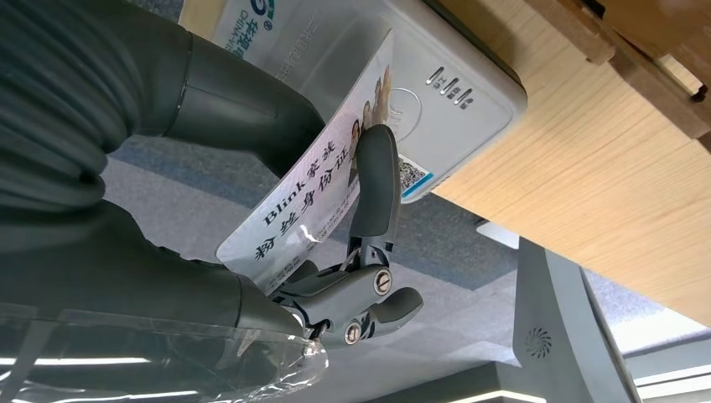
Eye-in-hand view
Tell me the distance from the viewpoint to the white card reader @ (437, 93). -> About 14.5 centimeters
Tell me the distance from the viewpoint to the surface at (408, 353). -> About 281.2 centimeters
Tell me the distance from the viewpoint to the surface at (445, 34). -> About 13.0 centimeters
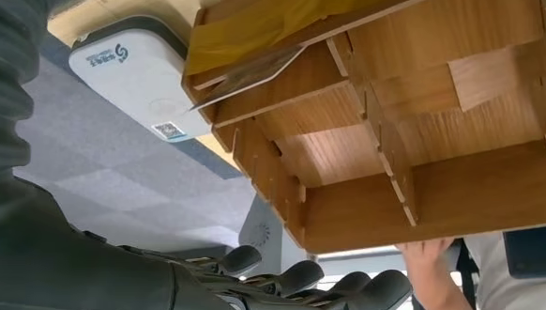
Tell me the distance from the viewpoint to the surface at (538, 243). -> About 45.9 centimeters
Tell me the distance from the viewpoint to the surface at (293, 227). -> About 33.6 centimeters
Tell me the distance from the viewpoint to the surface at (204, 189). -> About 247.4 centimeters
